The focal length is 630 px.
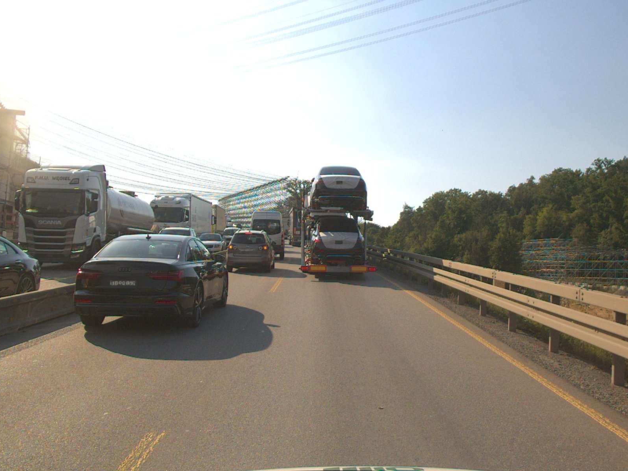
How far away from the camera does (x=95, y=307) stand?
9.24 metres

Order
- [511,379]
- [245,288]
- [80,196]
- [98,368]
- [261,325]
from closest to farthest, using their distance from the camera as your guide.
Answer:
[511,379] → [98,368] → [261,325] → [245,288] → [80,196]

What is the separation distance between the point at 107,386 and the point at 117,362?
94cm

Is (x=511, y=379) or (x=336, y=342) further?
(x=336, y=342)

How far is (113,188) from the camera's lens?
1181 inches

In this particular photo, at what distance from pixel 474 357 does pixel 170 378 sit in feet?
12.4

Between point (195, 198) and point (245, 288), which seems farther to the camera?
point (195, 198)

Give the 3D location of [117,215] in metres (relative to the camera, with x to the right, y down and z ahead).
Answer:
(-8.64, -0.86, 28.36)

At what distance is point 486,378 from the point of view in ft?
22.8

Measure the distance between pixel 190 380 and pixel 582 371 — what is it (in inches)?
177

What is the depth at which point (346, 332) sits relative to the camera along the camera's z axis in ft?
32.6

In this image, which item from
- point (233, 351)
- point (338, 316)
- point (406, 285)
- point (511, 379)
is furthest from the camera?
point (406, 285)

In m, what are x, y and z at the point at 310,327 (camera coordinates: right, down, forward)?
(-0.06, 1.47, 10.58)

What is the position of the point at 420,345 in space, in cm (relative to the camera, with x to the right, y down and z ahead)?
(148, 146, 878)

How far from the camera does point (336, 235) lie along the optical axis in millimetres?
20684

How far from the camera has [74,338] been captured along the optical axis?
9.23 meters

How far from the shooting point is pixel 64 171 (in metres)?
23.9

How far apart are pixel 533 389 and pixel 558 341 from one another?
288 centimetres

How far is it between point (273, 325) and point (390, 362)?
3.35 m

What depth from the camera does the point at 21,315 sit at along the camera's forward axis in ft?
32.5

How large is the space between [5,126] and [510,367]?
41445 millimetres

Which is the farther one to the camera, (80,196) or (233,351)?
(80,196)

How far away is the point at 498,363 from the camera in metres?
7.58
